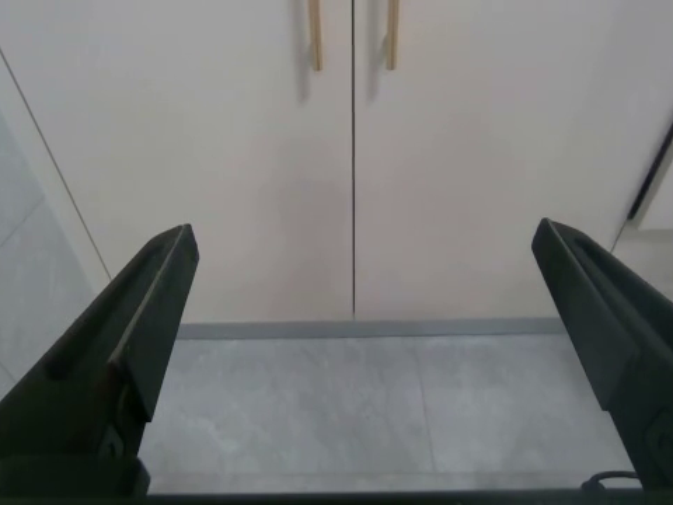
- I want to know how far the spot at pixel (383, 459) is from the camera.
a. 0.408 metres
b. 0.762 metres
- b. 0.762 metres
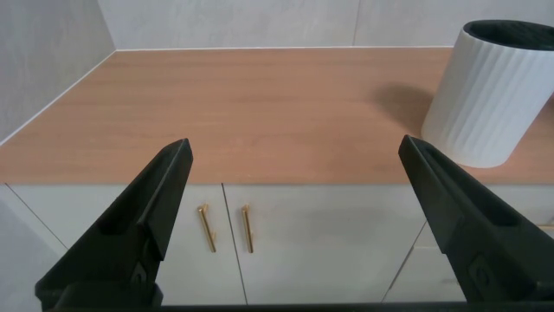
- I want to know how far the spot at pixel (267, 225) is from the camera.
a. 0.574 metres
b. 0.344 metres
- a. 0.574 metres
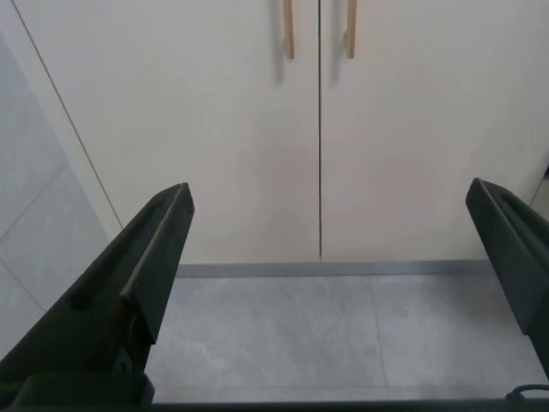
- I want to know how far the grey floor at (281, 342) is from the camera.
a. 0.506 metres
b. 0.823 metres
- b. 0.823 metres
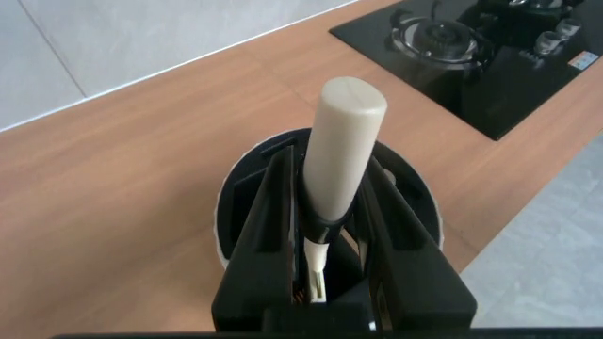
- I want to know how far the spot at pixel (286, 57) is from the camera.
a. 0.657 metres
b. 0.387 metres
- a. 0.657 metres
